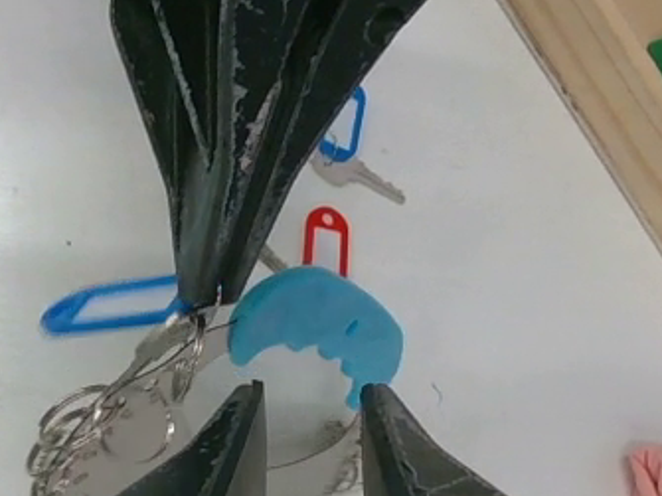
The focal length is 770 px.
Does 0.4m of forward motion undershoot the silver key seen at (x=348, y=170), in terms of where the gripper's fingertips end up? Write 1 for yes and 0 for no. 0
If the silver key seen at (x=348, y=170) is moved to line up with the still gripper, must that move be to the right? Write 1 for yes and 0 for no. 0
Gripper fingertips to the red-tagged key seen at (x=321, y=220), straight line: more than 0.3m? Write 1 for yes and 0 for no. 0
